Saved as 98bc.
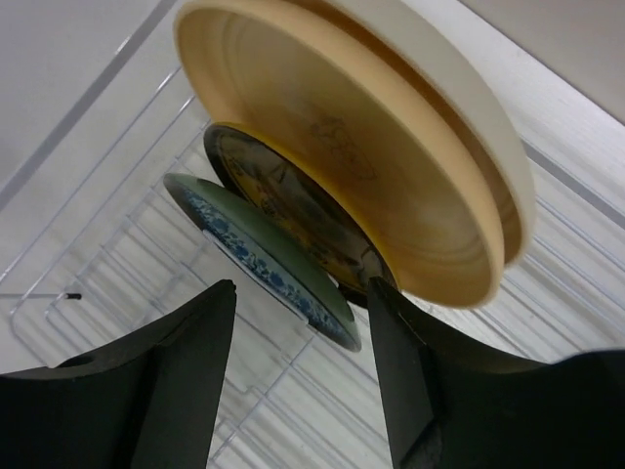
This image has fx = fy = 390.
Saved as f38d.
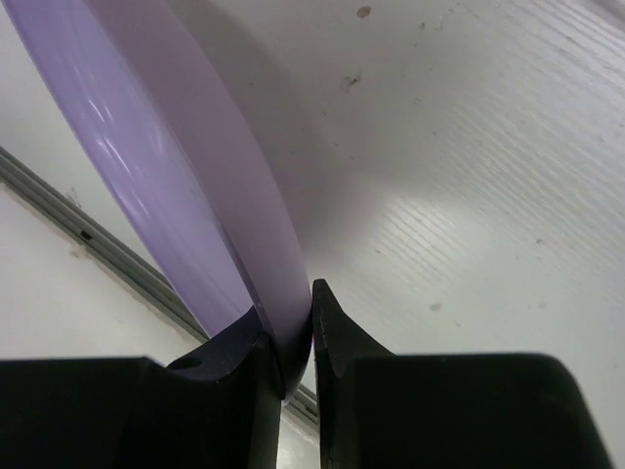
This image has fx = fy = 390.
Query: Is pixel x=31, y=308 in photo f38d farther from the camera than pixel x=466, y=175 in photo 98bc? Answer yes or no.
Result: yes
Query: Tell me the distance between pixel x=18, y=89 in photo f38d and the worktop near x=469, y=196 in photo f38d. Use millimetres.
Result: 274
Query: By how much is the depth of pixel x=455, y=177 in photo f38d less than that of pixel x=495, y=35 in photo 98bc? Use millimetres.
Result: 145
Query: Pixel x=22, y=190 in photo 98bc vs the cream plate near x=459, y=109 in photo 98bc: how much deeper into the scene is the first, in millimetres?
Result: 213
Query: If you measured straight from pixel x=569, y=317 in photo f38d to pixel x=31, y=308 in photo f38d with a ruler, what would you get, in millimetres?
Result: 418
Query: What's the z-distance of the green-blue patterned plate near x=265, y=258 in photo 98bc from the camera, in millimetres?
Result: 168
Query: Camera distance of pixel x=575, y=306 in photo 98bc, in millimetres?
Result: 295
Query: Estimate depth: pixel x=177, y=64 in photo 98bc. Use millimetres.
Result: 328
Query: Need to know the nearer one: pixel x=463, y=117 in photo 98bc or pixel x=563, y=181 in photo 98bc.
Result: pixel x=463, y=117 in photo 98bc
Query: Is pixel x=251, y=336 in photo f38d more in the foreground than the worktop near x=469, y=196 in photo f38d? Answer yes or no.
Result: yes
